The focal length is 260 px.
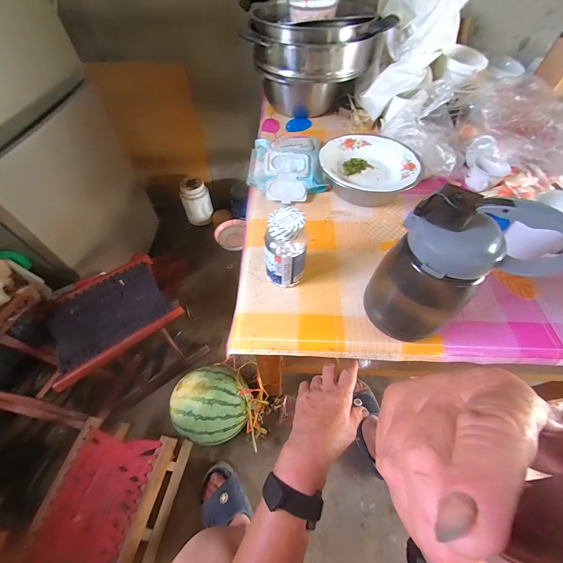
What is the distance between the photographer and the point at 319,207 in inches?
21.69

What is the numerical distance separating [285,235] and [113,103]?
3.351 feet

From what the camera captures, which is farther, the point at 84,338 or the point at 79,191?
the point at 79,191

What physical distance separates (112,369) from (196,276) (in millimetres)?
449

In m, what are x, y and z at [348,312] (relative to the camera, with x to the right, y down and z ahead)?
(0.105, 0.049, 0.406)

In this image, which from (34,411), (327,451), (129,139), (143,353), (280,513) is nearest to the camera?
(280,513)

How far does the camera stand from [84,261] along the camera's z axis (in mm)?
834

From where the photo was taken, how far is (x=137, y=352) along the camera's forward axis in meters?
0.878

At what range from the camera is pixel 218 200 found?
4.210ft

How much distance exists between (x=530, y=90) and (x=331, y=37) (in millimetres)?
494

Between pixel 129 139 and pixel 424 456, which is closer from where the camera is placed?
pixel 424 456

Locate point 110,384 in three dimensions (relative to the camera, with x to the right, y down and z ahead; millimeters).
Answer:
(-555, 334, 842)

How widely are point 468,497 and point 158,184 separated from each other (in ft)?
4.331

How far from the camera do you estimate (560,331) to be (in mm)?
386

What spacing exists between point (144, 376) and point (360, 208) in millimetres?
860

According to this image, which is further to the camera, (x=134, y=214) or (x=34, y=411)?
(x=134, y=214)

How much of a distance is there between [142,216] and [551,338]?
4.261 ft

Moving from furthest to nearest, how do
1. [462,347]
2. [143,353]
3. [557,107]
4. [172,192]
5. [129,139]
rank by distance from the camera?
[172,192]
[129,139]
[143,353]
[557,107]
[462,347]

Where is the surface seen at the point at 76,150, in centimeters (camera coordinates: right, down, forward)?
(-70.6, -45.0, 89.1)

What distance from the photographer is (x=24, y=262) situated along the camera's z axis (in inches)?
29.69

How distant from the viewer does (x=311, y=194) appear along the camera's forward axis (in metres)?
0.571

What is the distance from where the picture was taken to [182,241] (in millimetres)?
1219

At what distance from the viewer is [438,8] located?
22.16 inches
